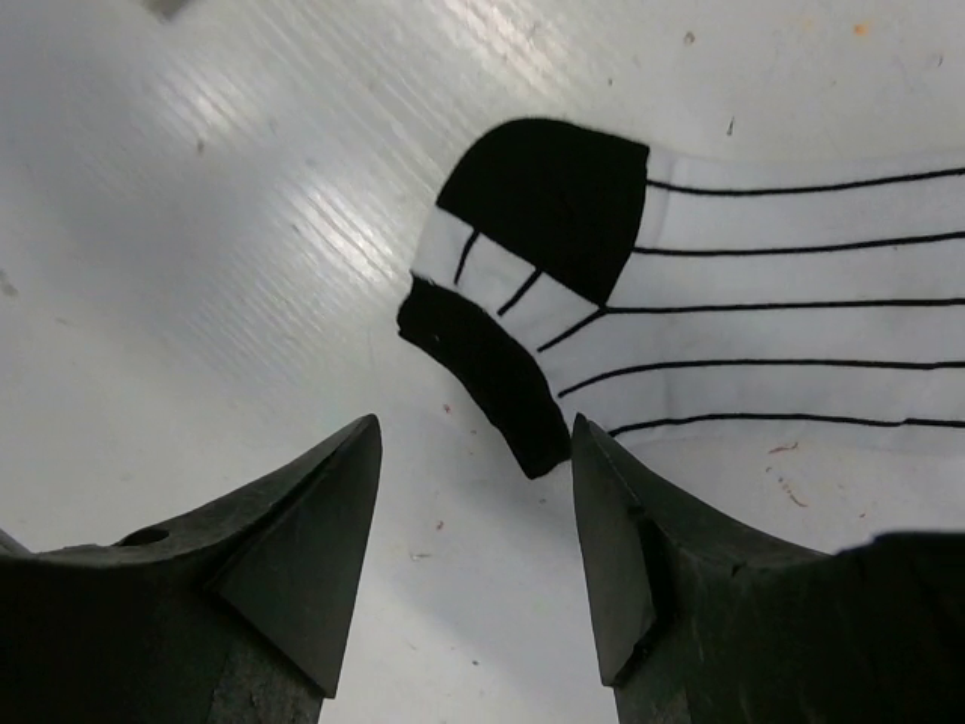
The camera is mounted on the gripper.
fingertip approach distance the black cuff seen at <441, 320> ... 4.5 centimetres
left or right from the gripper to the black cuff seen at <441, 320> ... left
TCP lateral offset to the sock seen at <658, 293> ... right: 5.3 centimetres
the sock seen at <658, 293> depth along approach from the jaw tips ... 4.6 centimetres
